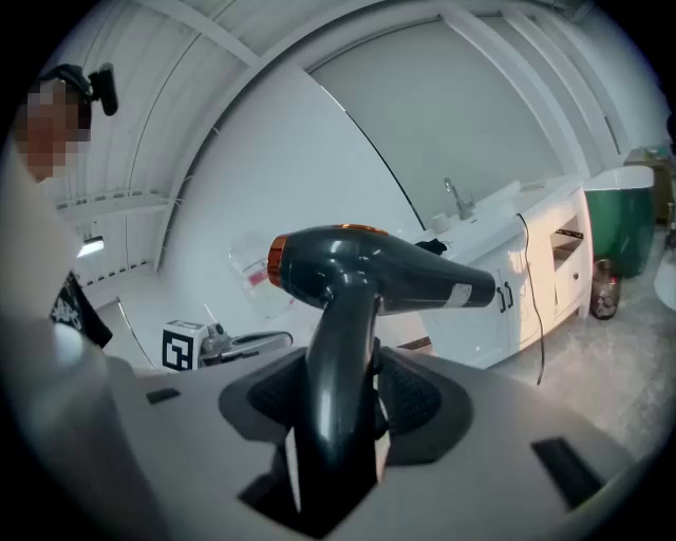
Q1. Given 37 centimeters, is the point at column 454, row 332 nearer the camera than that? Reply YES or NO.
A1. NO

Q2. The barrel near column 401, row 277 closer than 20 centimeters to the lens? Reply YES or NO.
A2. YES

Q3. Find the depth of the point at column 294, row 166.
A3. Looks like 99.7 centimeters.

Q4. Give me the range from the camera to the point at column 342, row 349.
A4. 8.8 centimeters.

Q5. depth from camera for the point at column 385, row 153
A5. 90.5 centimeters or so.

